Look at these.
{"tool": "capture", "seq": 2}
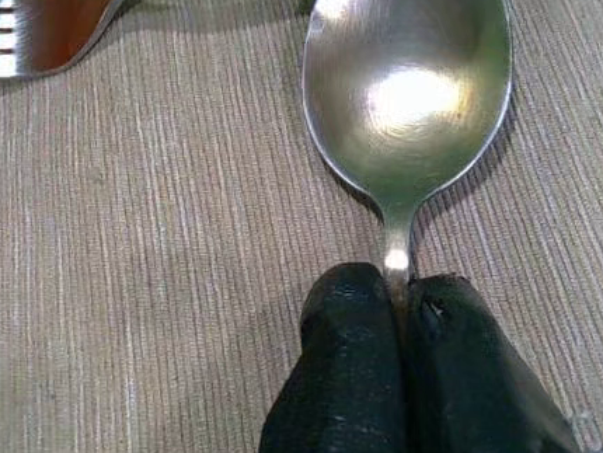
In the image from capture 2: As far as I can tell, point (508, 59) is 4 inches from the camera.
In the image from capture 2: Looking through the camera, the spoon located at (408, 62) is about 5 inches away.
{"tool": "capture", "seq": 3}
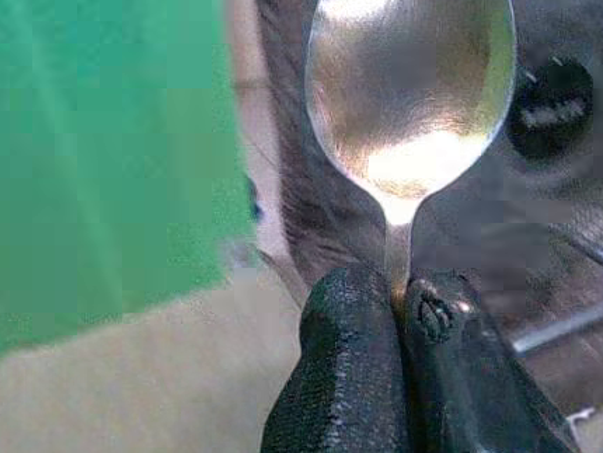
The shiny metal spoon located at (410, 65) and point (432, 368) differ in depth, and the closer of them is point (432, 368).
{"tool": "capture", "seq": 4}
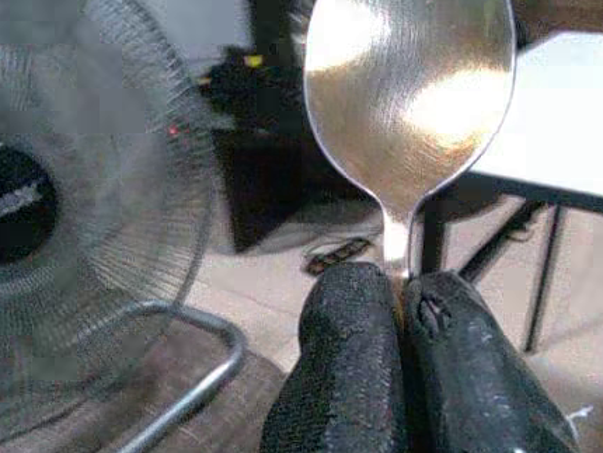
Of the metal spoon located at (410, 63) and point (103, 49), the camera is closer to the metal spoon located at (410, 63).
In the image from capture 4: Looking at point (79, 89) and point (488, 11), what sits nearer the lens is point (488, 11).
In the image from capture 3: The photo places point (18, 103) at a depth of 9 inches.
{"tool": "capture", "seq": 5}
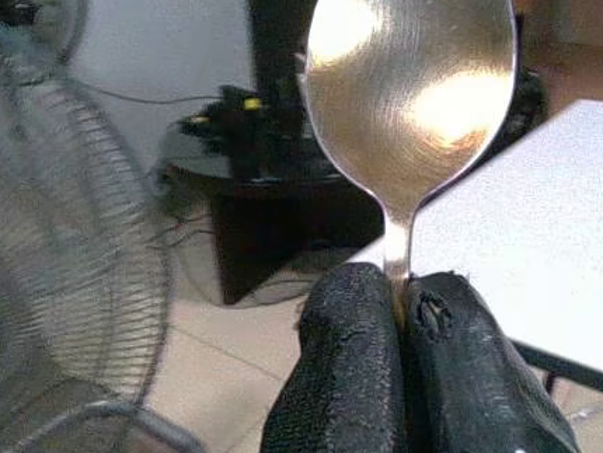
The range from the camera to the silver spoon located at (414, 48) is 4 inches.
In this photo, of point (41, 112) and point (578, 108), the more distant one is point (578, 108).
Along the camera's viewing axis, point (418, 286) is 3 inches out.
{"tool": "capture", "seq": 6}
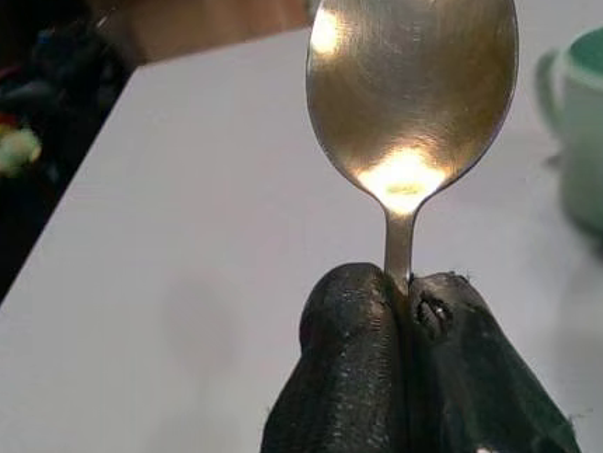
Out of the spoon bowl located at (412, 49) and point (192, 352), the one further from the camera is point (192, 352).
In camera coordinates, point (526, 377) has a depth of 3 inches.
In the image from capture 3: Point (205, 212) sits 12 inches from the camera.
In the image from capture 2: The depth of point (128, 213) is 5 inches.
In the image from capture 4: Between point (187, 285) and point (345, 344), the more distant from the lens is point (187, 285).
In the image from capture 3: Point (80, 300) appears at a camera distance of 11 inches.
